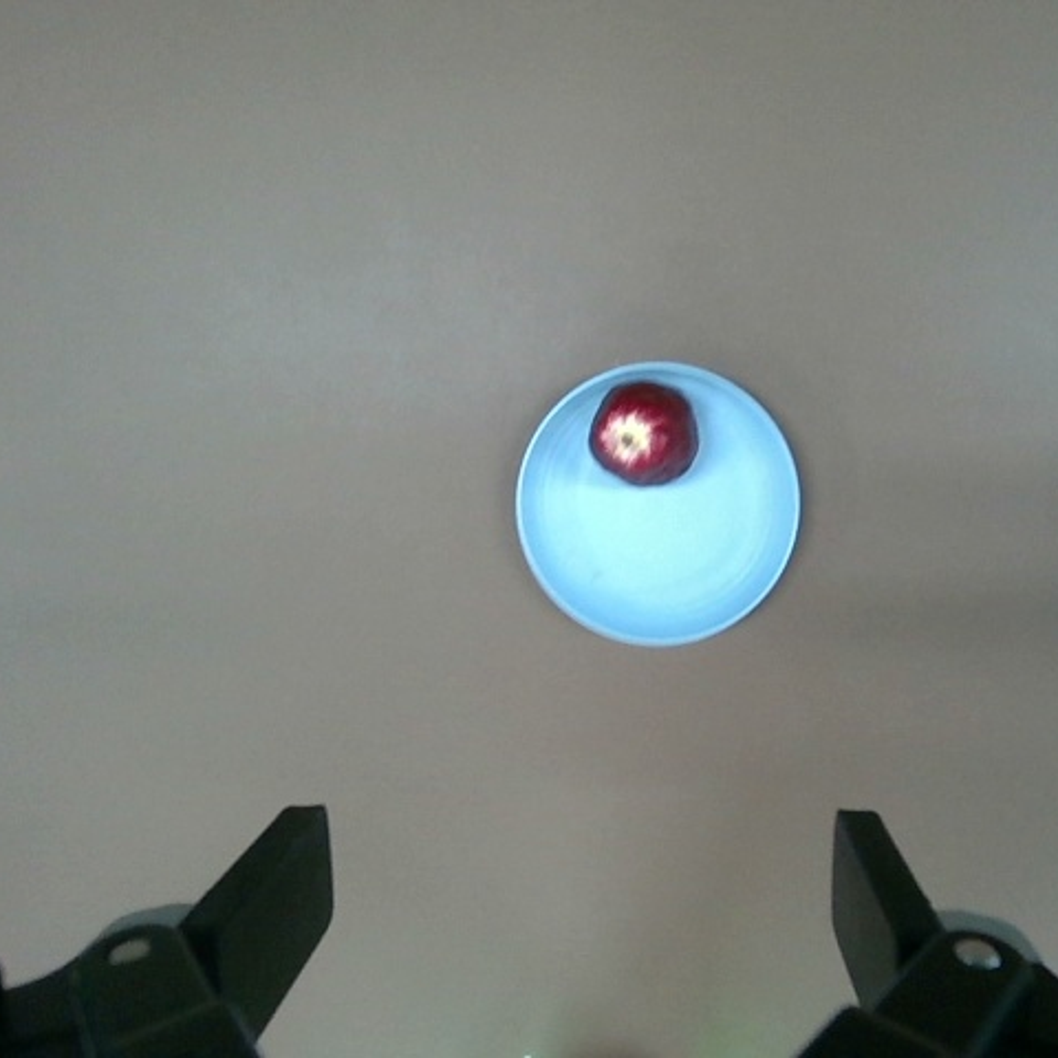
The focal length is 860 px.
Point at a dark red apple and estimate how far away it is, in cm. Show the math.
Location: (644, 424)
Endpoints: (591, 433), (695, 433)
Size in the image = 695 - 591 = 104 px
Real size ≈ 6.7 cm
Distance from the camera = focal length · real size / size in the image = 860 · 6.7 / 104 = 55.4 cm
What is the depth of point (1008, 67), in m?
0.561
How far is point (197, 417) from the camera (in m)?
0.639
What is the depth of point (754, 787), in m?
0.661
